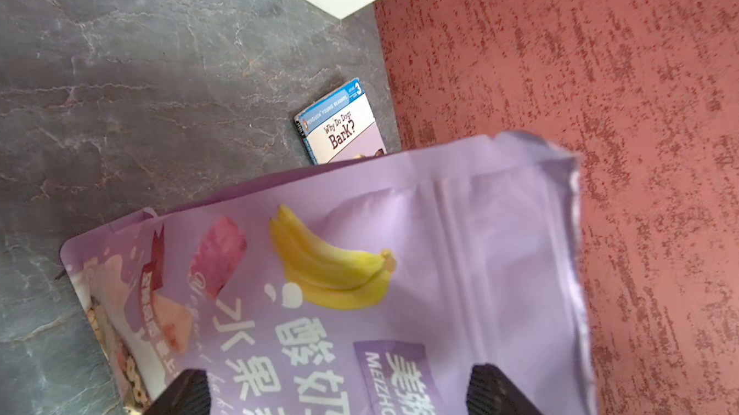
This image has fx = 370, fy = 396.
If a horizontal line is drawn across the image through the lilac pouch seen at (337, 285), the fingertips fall below it.
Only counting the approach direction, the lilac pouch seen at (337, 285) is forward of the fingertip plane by 2.5 cm.
